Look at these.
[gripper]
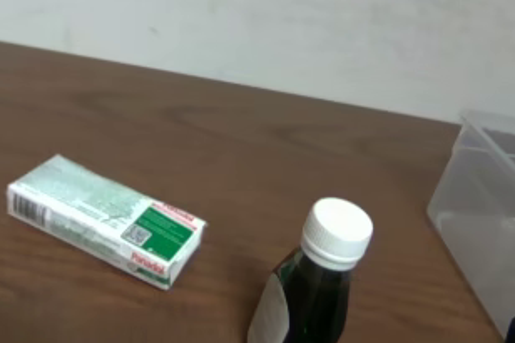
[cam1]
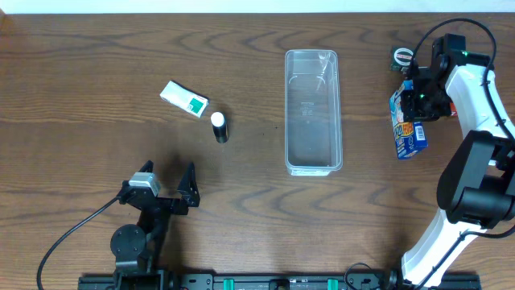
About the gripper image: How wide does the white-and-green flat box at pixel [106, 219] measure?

0.049 m

